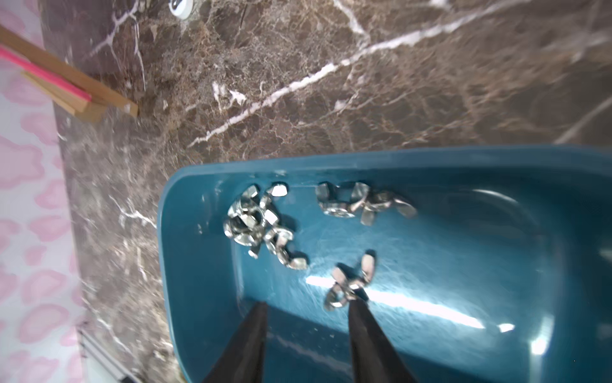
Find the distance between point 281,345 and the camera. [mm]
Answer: Point 281,345 has a depth from the camera of 191 mm.
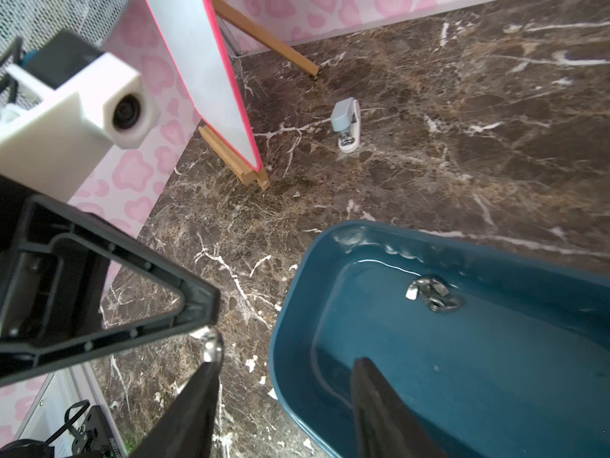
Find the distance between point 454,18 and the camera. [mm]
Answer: Point 454,18 has a depth from the camera of 359 mm.
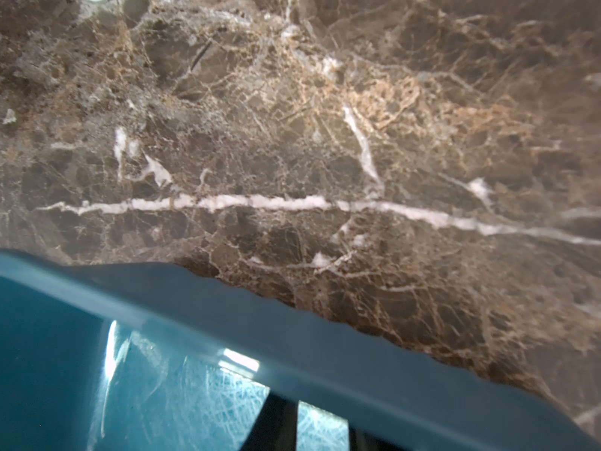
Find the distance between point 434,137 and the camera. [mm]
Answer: Point 434,137 has a depth from the camera of 103 mm.
